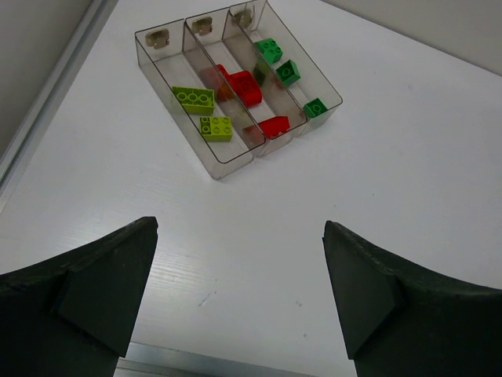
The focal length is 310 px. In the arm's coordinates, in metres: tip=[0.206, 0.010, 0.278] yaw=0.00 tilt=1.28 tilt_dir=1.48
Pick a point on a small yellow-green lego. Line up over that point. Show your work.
Small yellow-green lego: pixel (215, 127)
Spot straight below the gripper: (189, 281)
Error right in the picture: about 0.018 m
Error up in the picture: about 0.215 m
Picture right, in the arm's axes = (cos(yaw), sin(yaw)) = (cos(0.00), sin(0.00)) = (1.000, 0.000)
Picture up, in the arm's axes = (-sin(yaw), cos(yaw)) = (0.000, 1.000)
Move = error right * picture right + error up * picture up = 0.018 * (1.000, 0.000) + 0.215 * (0.000, 1.000) = (0.018, 0.215) m
Goal = tip + move = (0.206, 0.010) + (0.018, 0.215) = (0.224, 0.225) m
Distance to move = sqrt(0.018^2 + 0.215^2) = 0.216 m
Lined up to begin with (within 0.02 m)? 0.216 >= 0.02, so no
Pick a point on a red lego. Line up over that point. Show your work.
Red lego: pixel (274, 126)
Spot straight below the gripper: (189, 281)
Error right in the picture: about 0.108 m
Error up in the picture: about 0.229 m
Picture right, in the arm's axes = (cos(yaw), sin(yaw)) = (cos(0.00), sin(0.00)) = (1.000, 0.000)
Picture up, in the arm's axes = (-sin(yaw), cos(yaw)) = (0.000, 1.000)
Move = error right * picture right + error up * picture up = 0.108 * (1.000, 0.000) + 0.229 * (0.000, 1.000) = (0.108, 0.229) m
Goal = tip + move = (0.206, 0.010) + (0.108, 0.229) = (0.314, 0.239) m
Distance to move = sqrt(0.108^2 + 0.229^2) = 0.253 m
Lined up to begin with (within 0.02 m)? 0.253 >= 0.02, so no
